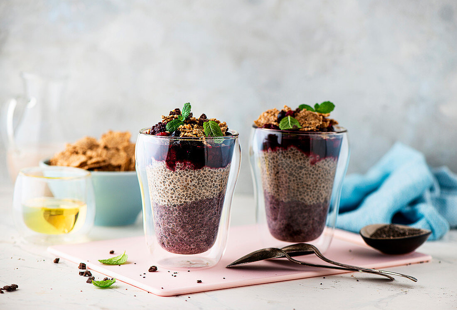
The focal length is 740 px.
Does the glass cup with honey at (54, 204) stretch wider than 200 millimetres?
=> no
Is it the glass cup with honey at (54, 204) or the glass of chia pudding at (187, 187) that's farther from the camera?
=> glass cup with honey
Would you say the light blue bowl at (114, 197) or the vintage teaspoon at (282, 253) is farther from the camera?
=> light blue bowl
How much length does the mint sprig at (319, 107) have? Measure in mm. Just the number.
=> 34
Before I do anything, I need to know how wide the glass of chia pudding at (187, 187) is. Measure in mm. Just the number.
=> 78
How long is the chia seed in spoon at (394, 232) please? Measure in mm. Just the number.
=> 50
